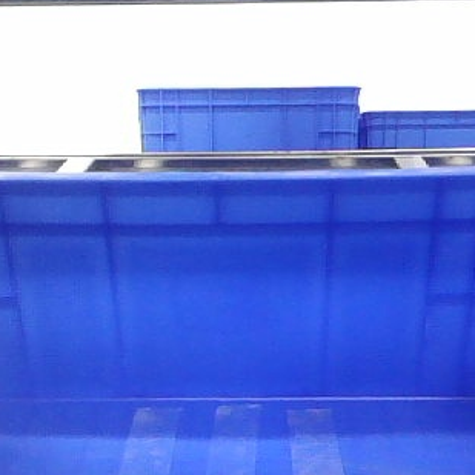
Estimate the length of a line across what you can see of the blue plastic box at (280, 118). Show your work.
True size ≈ 36.9 cm
Endpoints: (141, 121), (357, 117)
Size in pixels = sqrt((357 - 141)^2 + (121 - 117)^2) = 216 px
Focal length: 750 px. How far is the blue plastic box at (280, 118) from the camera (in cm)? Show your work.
Depth = focal length * true size / size in pixels = 750 * 36.9 / 216 = 128.1 cm
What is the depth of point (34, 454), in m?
0.459
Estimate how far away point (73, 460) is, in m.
0.453
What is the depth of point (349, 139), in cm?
129.3
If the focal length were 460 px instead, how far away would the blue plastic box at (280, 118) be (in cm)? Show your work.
Depth = focal length * true size / size in pixels = 460 * 36.9 / 216 = 78.6 cm
